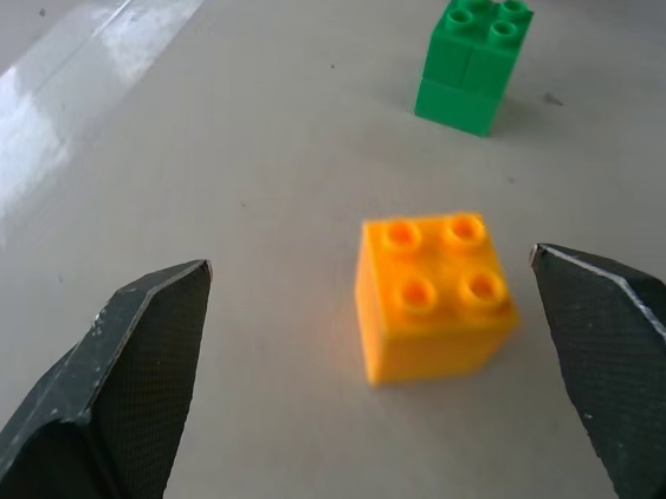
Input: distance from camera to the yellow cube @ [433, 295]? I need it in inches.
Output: It's about 4.1 inches away.
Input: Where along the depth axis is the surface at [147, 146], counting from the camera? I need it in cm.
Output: Roughly 17.4 centimetres.
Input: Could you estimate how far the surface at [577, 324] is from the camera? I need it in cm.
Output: Approximately 8.5 centimetres.
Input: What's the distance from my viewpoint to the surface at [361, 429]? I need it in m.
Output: The camera is 0.120 metres from the surface at [361, 429].
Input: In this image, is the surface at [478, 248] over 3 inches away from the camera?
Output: Yes.
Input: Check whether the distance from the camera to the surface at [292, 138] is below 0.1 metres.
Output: No.
